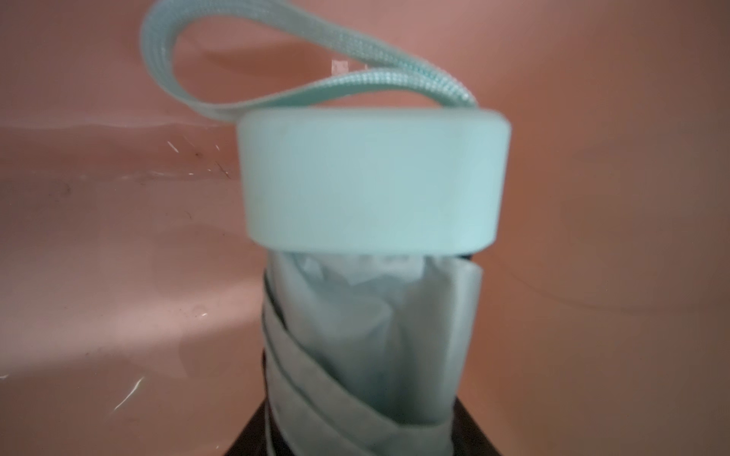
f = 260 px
The camera depth at the point at (225, 404) is 0.160 meters.
The camera depth at the point at (202, 174) is 0.150 meters.
The distance from the camera to the point at (66, 297) is 0.139 meters.
Measured from the camera, the point at (148, 339) is 0.149 meters away.
The point at (150, 357) sits 0.149 meters from the camera.
The point at (66, 297) and the point at (225, 404) sit about 0.104 meters from each other.
The point at (73, 209) appears at a camera distance of 0.137 meters.
The point at (152, 252) lies at roughly 0.147 meters from the camera.
